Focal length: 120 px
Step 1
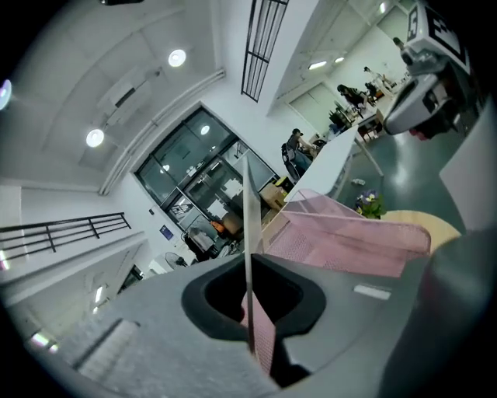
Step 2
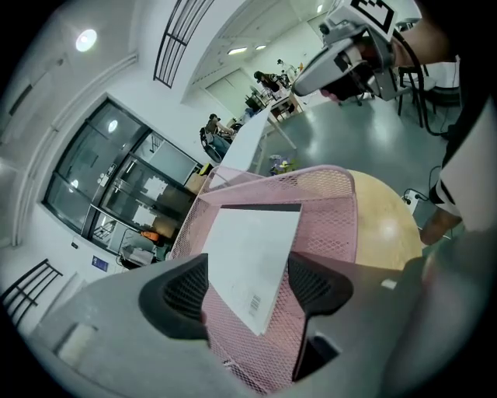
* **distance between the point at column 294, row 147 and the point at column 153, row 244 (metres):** 3.85
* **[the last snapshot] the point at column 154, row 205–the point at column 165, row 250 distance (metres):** 1.36
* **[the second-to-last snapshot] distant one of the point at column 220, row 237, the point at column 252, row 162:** point at column 252, row 162
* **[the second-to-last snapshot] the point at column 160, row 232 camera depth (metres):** 3.06
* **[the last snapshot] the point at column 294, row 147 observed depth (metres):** 1.65
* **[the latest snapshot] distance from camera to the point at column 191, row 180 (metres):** 3.02
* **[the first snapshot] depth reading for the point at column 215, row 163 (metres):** 3.59
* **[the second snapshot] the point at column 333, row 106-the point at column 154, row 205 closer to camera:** point at column 333, row 106
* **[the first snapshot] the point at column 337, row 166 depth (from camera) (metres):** 0.72
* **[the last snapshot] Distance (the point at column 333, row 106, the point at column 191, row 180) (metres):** 3.61
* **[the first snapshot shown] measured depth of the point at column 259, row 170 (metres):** 3.82
